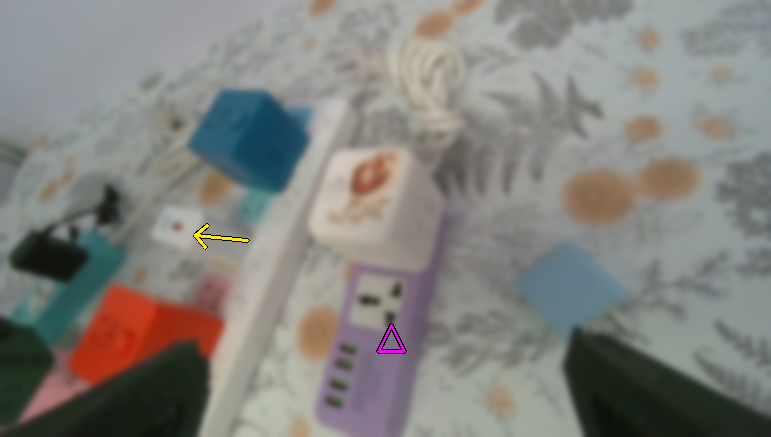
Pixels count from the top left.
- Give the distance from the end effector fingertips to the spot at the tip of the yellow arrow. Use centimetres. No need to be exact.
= 22
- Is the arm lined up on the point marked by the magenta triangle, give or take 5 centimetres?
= no
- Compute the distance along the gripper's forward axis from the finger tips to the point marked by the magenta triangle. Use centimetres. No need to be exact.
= 11
